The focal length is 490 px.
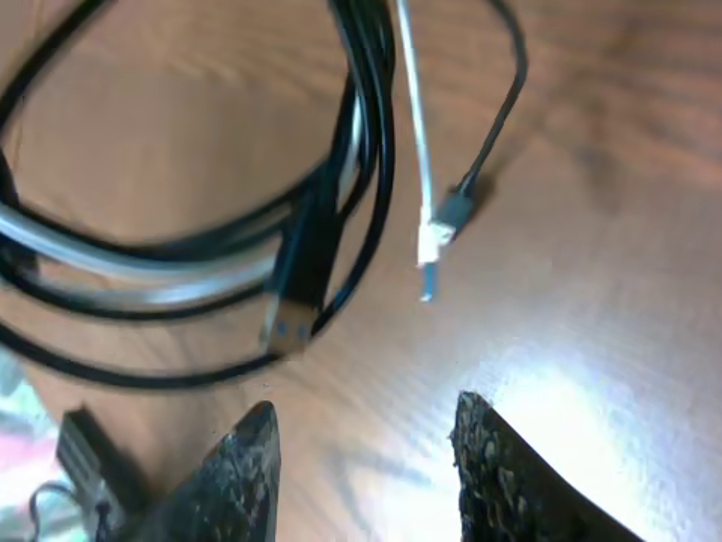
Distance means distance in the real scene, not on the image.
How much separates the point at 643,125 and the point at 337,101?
18.5cm

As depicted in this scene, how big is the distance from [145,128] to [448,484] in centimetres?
42.9

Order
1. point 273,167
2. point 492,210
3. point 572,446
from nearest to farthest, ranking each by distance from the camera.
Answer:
point 572,446
point 492,210
point 273,167

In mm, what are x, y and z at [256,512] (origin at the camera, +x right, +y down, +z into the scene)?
(-18, 42, 84)

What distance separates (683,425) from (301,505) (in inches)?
9.52

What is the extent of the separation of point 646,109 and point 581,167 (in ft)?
0.115

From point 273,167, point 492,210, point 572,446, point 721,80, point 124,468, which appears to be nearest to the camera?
point 721,80

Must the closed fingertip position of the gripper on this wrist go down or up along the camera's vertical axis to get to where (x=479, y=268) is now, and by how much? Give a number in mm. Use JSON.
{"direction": "up", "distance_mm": 36}

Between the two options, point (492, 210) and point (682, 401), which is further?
point (492, 210)

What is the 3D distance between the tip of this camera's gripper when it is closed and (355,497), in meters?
0.240

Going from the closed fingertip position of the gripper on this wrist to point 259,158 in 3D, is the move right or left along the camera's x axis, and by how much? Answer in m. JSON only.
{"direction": "left", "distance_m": 0.077}

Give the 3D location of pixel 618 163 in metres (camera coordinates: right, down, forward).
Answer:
(0.116, -0.049, 0.220)

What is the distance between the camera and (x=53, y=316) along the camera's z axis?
2.016 feet

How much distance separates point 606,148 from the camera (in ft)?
0.734

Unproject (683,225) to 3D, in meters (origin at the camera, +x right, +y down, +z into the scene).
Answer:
(0.135, -0.019, 0.205)

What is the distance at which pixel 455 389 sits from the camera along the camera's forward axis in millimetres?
268

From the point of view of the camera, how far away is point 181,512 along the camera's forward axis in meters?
0.061

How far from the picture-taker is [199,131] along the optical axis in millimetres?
426

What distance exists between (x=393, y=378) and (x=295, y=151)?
17.3 cm

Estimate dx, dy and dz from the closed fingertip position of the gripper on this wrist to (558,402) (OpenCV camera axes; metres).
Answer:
(0.096, 0.029, 0.139)

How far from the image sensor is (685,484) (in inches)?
7.96

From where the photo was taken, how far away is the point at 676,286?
0.676 feet

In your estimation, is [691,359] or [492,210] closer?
[691,359]

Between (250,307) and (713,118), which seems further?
(250,307)

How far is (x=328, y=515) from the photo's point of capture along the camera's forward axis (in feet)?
1.058

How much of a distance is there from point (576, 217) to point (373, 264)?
12.1 cm

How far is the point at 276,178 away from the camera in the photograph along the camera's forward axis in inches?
14.27
